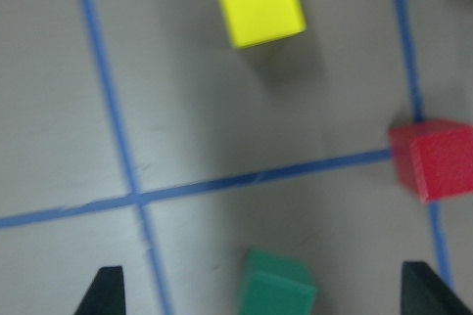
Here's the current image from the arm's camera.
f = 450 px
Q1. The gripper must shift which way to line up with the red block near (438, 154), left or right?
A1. Right.

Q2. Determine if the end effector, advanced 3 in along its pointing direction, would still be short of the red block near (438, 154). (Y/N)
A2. Y.

